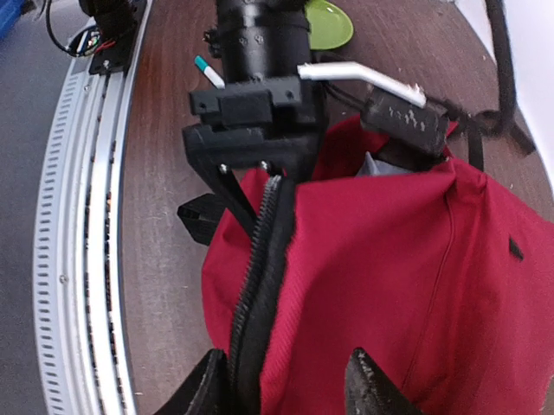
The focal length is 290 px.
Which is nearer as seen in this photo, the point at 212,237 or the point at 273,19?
the point at 273,19

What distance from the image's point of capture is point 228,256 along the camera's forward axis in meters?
0.26

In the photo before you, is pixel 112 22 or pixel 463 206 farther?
pixel 112 22

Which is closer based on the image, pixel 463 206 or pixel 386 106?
pixel 386 106

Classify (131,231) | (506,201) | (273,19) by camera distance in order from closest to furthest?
(273,19), (506,201), (131,231)

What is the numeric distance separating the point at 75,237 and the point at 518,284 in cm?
46.8

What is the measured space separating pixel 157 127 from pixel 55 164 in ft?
0.51

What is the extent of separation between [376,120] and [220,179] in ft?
0.29

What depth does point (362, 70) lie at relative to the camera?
13.9 centimetres

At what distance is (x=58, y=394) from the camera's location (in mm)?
226

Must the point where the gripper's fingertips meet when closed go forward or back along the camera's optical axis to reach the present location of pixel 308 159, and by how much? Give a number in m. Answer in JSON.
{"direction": "forward", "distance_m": 0.041}

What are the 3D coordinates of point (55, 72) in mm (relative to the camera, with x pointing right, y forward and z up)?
(-378, 355, 223)

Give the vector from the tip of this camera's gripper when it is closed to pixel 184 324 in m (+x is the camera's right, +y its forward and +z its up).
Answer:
(-0.102, 0.186, -0.070)

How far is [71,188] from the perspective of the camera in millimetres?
304

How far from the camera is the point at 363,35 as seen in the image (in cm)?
43.4

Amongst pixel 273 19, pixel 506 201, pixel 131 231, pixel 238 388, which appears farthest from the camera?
pixel 131 231

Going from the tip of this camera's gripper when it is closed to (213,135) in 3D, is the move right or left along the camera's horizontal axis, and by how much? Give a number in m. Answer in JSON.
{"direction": "left", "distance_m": 0.034}

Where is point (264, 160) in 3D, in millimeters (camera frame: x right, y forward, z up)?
(-8, 139, 21)

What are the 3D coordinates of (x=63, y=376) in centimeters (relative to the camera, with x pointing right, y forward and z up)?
(-25.4, 23.5, -20.0)

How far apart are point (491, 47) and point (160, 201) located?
2.460 feet

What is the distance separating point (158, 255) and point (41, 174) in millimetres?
214

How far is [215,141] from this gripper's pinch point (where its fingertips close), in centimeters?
10.1

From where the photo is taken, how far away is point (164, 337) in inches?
10.67

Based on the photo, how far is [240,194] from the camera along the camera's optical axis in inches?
6.36

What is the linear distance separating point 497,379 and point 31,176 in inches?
22.48

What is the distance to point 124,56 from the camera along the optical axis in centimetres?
36.0

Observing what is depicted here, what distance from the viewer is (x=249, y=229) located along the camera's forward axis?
0.17 meters
